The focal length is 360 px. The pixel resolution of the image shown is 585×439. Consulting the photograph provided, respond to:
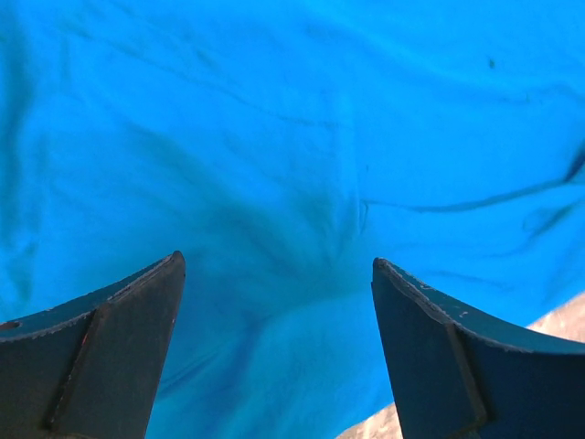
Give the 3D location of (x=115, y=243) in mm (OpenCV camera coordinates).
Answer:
(-85, 11, 173)

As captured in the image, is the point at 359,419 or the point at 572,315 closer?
the point at 359,419

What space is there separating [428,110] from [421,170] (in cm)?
4.6

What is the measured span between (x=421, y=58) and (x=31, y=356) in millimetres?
285

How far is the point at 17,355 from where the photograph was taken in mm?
61

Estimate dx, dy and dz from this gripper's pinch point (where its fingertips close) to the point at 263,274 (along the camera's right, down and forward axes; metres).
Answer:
(-0.010, 0.013, 0.056)

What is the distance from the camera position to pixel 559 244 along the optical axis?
329 mm

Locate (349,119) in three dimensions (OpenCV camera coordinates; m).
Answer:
(0.038, -0.067, 0.234)

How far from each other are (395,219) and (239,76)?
0.449 ft

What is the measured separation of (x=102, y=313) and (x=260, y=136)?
5.62 inches

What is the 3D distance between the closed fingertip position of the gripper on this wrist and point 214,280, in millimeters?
58

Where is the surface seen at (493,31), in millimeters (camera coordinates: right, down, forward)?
(170, -160, 298)

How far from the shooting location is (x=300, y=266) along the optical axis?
21.5cm

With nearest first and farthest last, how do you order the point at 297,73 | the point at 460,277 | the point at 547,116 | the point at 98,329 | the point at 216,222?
the point at 98,329
the point at 216,222
the point at 297,73
the point at 460,277
the point at 547,116

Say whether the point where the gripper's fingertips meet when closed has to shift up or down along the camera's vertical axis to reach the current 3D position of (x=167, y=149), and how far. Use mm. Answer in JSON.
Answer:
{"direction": "up", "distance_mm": 55}

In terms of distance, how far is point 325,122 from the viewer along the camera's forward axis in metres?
0.23

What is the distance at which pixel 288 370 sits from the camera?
8.21 inches

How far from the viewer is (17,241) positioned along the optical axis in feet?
0.51

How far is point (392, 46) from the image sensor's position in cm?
25.1

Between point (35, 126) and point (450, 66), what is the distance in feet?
0.91

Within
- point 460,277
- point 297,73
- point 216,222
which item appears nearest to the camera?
point 216,222

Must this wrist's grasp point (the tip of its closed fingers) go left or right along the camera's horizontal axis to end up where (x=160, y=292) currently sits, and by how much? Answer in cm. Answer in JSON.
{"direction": "left", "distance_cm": 3.9}

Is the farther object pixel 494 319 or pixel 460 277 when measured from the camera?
pixel 460 277

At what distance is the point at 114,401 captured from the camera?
0.09 m

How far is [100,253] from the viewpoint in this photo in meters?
0.17

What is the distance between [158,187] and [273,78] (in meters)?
0.09

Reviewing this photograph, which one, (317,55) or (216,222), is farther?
(317,55)
